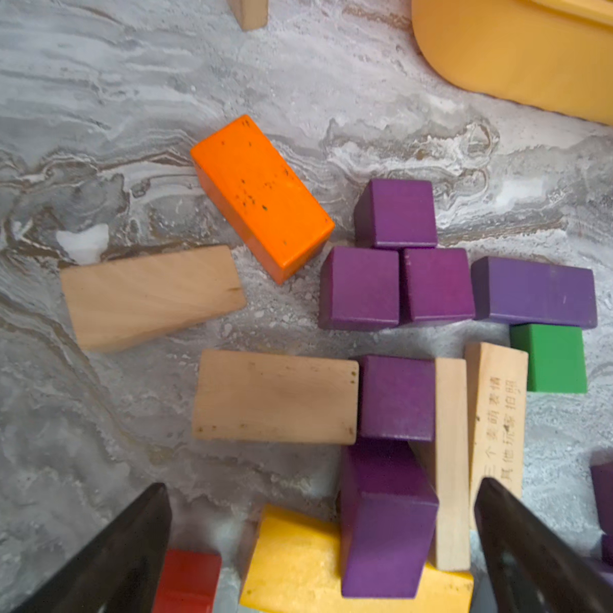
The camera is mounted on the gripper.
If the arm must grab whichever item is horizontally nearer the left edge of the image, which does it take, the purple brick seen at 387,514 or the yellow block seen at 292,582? The yellow block.
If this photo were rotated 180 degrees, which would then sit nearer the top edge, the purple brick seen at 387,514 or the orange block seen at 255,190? The purple brick.
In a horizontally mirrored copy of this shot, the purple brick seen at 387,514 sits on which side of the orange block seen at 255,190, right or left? Left.
